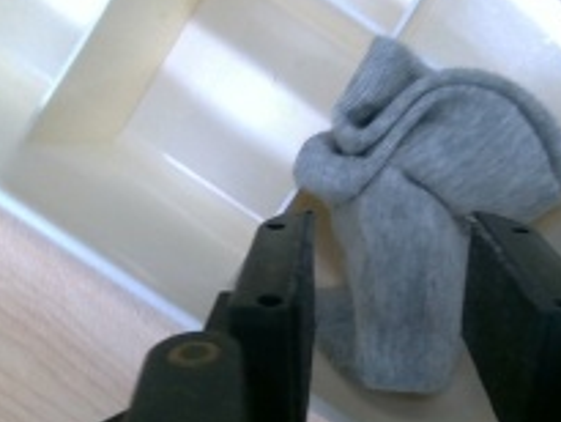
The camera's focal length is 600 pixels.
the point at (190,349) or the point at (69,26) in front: point at (190,349)
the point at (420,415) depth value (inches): 3.8
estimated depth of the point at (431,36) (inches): 6.7
